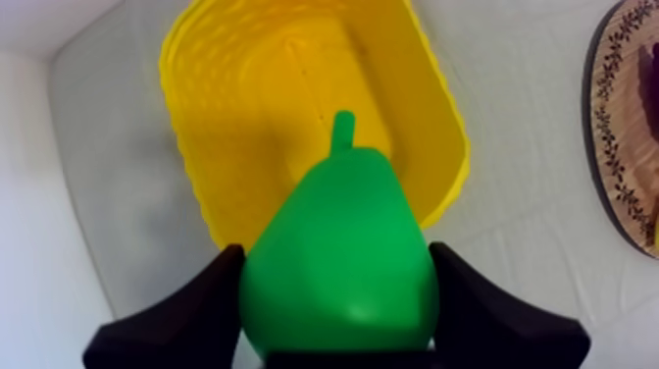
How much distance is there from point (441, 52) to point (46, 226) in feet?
1.634

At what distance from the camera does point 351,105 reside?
348 mm

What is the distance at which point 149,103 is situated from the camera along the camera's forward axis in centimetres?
38.2

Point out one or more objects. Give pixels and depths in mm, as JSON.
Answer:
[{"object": "pear", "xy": [339, 256], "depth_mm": 103}, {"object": "basket", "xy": [246, 107], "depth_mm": 348}]

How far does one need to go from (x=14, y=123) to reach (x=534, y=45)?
626 millimetres

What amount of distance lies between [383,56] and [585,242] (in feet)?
0.923

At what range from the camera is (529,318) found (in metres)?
0.076

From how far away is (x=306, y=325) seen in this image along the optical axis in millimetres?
97

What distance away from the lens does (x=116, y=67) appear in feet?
1.267

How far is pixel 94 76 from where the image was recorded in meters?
0.392

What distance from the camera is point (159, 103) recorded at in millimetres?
380

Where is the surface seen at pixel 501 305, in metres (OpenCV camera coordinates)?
(0.042, 0.029, 0.083)

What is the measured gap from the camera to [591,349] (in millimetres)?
332

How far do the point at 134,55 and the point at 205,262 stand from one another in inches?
9.94

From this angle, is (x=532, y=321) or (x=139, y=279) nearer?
(x=532, y=321)

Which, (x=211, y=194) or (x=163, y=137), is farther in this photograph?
(x=163, y=137)

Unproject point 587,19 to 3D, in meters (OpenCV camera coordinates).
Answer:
(0.280, -0.182, 0.309)

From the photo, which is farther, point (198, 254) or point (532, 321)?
point (198, 254)
